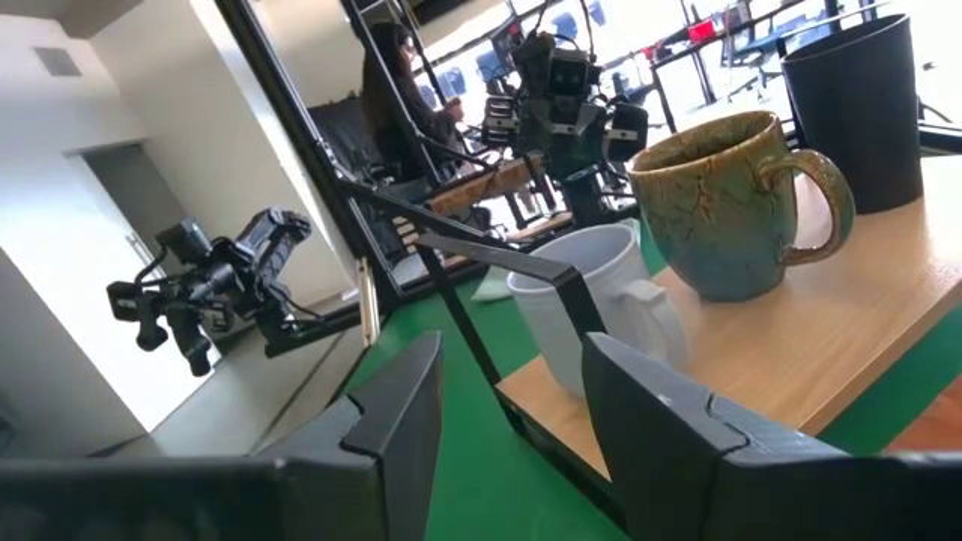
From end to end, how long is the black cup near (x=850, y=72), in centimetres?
14.2 cm or so.
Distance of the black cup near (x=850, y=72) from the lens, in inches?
13.3 in from the camera.
